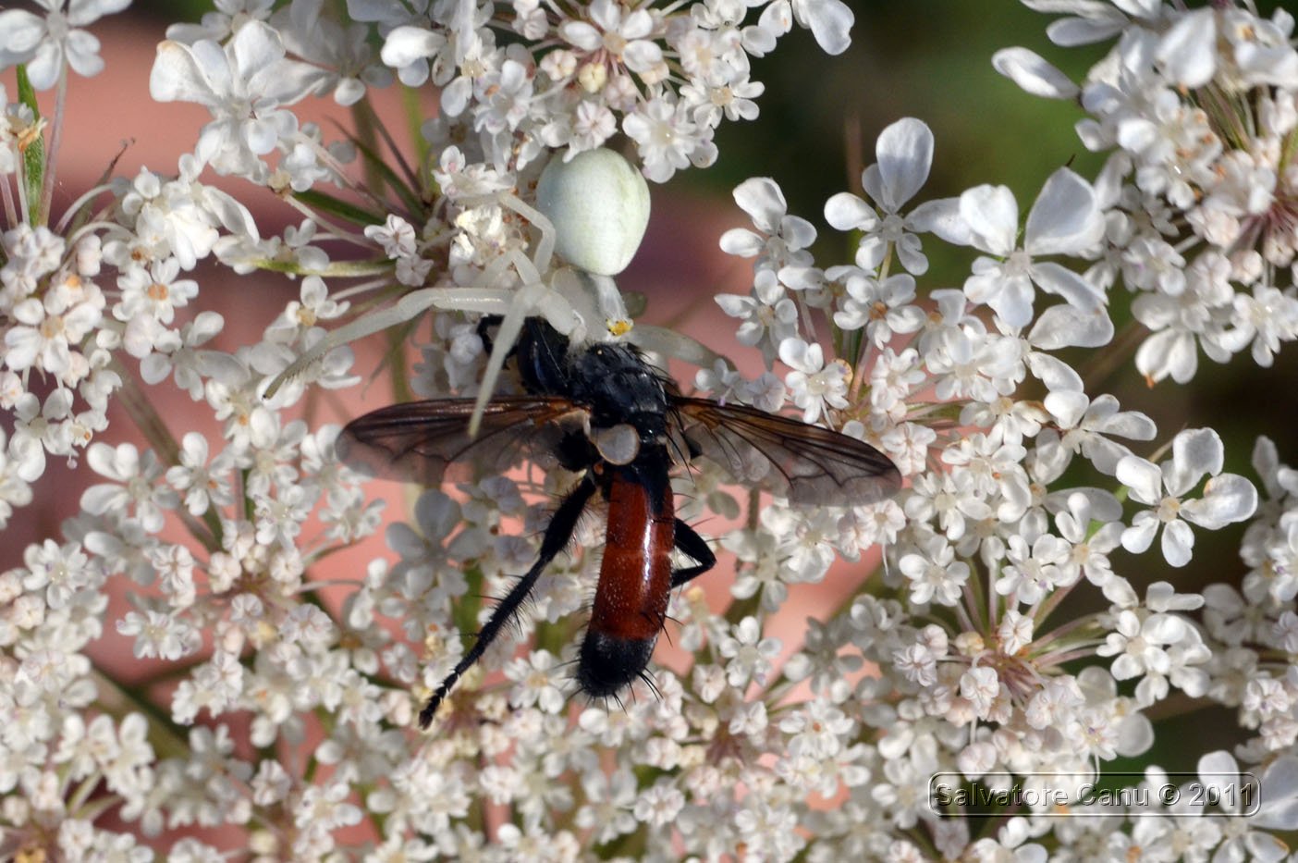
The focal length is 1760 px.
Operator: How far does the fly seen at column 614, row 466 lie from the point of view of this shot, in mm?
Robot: 58 mm
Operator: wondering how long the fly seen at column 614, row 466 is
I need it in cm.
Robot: 1.8 cm
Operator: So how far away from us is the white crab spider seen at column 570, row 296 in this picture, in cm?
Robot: 5.9 cm
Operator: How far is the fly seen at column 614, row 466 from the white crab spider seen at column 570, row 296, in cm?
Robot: 0.6 cm
